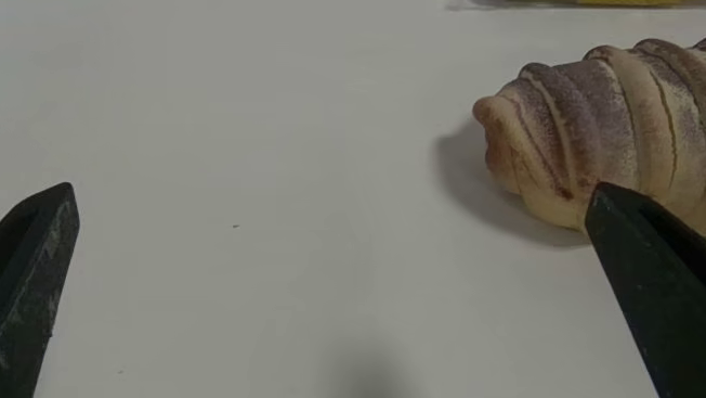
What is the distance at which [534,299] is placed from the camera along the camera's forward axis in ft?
0.819

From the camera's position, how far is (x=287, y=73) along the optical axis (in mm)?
344

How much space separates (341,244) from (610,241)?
0.501 feet

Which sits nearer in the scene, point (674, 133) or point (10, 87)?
point (674, 133)

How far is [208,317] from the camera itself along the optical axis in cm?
24.8

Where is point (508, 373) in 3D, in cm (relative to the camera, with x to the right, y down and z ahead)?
(4.9, 5.6, 23.0)

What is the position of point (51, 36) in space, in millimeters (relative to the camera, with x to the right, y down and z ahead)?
(-170, -92, 380)

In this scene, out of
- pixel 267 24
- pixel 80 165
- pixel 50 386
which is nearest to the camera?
pixel 50 386

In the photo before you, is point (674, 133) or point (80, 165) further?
point (80, 165)

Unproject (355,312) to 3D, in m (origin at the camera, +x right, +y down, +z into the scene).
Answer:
(0.000, 0.040, 0.248)

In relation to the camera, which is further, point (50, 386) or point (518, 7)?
point (518, 7)

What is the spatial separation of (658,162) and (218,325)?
0.513ft

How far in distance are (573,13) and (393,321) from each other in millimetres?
205

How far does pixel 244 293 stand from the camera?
0.255m

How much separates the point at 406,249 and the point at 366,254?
1.5 cm

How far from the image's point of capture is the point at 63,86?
34.7cm

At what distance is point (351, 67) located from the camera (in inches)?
13.56

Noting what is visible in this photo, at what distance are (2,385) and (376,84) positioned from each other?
10.59 inches

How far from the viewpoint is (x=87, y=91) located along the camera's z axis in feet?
1.126

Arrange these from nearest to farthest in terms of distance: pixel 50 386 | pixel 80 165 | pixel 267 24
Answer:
pixel 50 386
pixel 80 165
pixel 267 24

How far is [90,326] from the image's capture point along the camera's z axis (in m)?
0.246

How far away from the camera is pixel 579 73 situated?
258mm

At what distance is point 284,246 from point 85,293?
0.257ft
